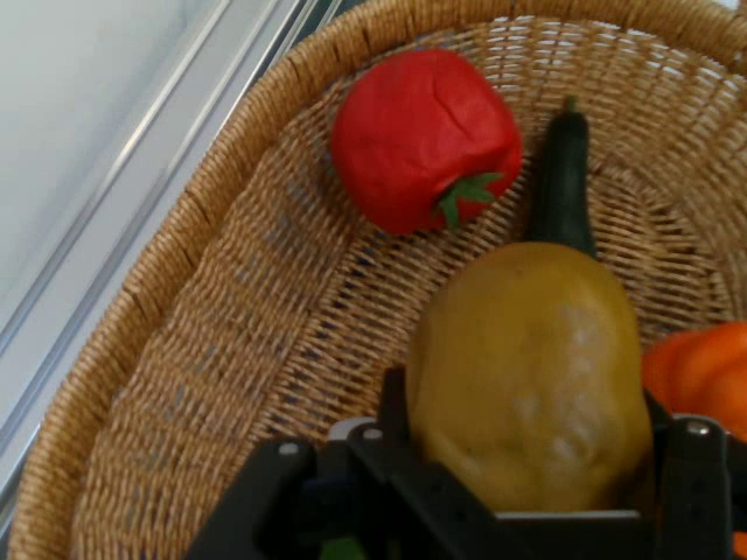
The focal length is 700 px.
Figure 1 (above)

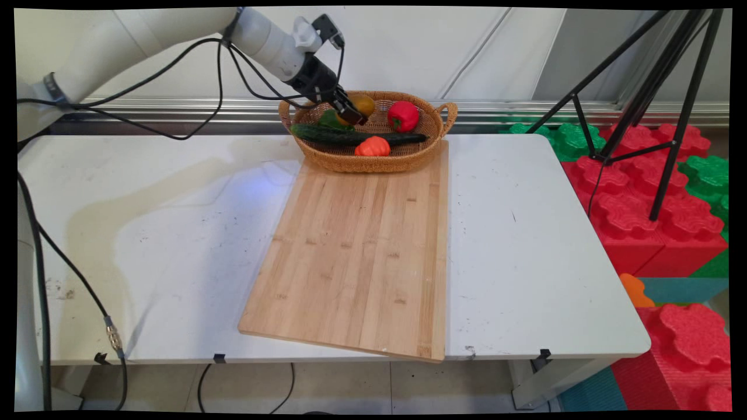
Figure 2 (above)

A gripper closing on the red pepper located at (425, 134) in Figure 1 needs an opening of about 7.1 centimetres.
